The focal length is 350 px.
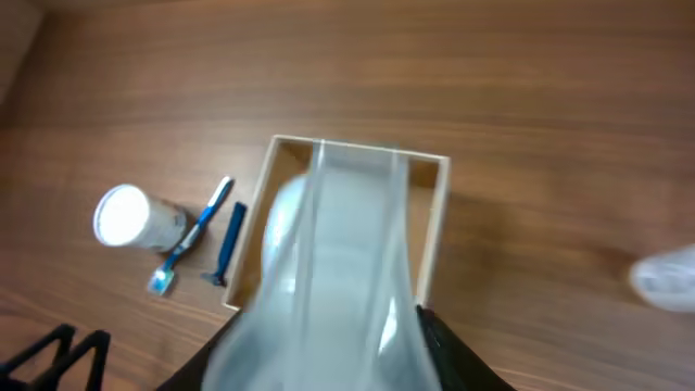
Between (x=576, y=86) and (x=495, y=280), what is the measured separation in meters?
0.25

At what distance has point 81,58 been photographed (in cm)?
68.2

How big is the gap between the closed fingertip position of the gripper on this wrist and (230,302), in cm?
29.6

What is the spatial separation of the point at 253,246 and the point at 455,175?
0.25 m

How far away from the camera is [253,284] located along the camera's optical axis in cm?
37.4

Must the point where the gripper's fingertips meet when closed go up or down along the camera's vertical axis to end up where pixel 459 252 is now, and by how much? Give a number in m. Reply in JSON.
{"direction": "down", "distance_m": 0.031}

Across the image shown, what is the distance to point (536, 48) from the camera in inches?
17.40

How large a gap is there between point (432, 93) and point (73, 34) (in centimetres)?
74.0

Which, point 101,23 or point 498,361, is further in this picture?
point 101,23

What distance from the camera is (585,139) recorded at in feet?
1.30

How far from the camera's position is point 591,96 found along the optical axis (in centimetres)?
40.8

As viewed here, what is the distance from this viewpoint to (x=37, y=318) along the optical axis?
531mm

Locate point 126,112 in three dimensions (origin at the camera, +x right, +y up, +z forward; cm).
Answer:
(-37.7, 14.2, 60.6)

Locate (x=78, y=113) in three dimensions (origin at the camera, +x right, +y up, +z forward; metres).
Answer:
(-0.486, 0.148, 0.638)

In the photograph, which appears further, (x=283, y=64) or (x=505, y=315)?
(x=283, y=64)

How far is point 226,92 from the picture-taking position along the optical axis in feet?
1.83

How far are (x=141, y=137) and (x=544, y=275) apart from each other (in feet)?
2.01

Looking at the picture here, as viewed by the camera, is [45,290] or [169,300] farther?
[45,290]

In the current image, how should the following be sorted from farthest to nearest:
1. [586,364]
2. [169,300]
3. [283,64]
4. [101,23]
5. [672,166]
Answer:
[101,23], [283,64], [169,300], [672,166], [586,364]

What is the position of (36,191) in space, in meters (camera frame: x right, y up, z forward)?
(-0.538, 0.004, 0.609)

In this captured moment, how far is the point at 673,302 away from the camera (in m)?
0.28

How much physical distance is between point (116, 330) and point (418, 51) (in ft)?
1.88

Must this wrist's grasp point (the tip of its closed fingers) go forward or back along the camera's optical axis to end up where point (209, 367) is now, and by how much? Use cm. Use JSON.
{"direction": "back", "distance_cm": 3.4}

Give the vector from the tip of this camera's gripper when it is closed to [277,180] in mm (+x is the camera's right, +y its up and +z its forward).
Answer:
(-74, 50, 298)

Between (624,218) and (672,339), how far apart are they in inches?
4.61

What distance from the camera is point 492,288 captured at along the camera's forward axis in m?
0.38

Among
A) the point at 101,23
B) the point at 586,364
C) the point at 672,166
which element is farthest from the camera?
the point at 101,23
